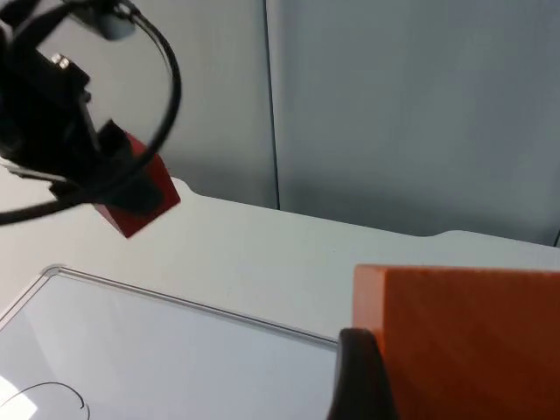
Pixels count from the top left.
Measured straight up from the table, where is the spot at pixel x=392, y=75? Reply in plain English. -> The spot at pixel x=392, y=75 is 20.1 cm above the table.
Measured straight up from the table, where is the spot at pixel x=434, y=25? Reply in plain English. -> Relative to the table, the height of the spot at pixel x=434, y=25 is 26.5 cm.
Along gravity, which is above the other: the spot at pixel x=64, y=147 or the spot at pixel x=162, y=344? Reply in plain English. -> The one that's higher is the spot at pixel x=64, y=147.
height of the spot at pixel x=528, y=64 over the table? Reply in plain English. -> Relative to the table, the height of the spot at pixel x=528, y=64 is 23.1 cm.
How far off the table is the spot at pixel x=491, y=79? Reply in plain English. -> The spot at pixel x=491, y=79 is 20.9 cm above the table.
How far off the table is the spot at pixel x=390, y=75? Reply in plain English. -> The spot at pixel x=390, y=75 is 20.0 cm above the table.
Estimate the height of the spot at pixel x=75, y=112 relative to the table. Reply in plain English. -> The spot at pixel x=75, y=112 is 34.0 cm above the table.
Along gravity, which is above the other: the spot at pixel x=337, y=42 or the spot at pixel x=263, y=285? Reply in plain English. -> The one that's higher is the spot at pixel x=337, y=42.
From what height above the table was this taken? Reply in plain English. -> The lens's height over the table is 47.9 cm.
